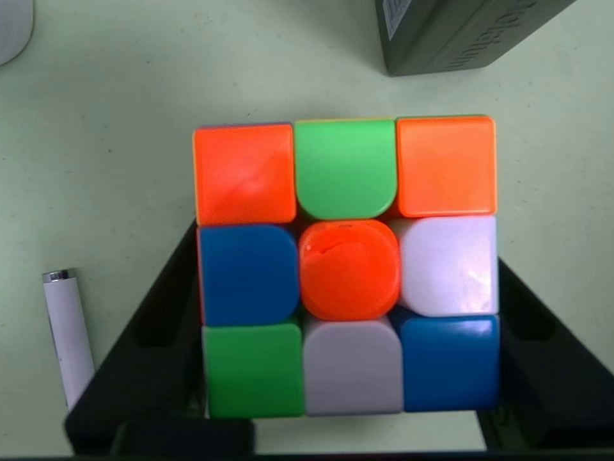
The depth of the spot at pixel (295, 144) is 7.5 cm.
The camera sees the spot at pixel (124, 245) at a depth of 12.9 cm.
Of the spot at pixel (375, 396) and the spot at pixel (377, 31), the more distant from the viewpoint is the spot at pixel (377, 31).
